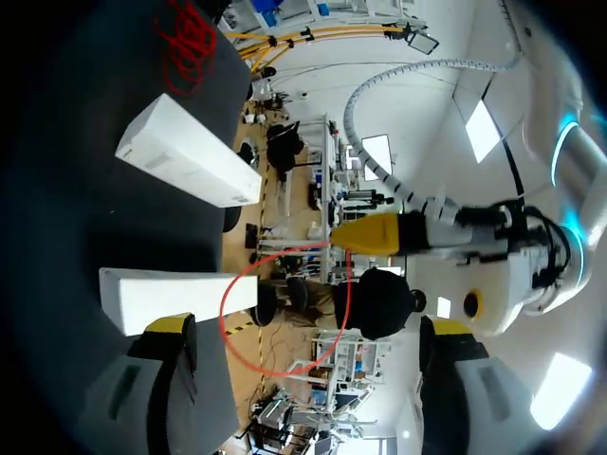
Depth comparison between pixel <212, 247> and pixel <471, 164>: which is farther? Pixel <471, 164>
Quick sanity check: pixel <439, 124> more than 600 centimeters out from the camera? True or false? False
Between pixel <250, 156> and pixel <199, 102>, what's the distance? Approximately 165 centimeters
